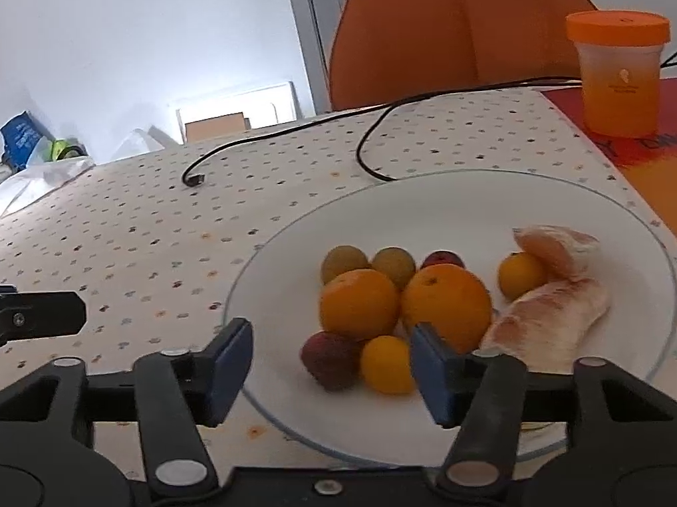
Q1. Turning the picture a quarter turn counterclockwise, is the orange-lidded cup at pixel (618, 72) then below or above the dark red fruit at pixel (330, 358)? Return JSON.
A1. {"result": "above"}

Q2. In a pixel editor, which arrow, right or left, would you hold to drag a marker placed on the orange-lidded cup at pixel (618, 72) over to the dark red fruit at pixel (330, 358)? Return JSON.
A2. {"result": "left"}

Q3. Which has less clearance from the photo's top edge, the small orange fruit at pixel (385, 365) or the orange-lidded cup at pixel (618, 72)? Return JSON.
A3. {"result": "the orange-lidded cup"}

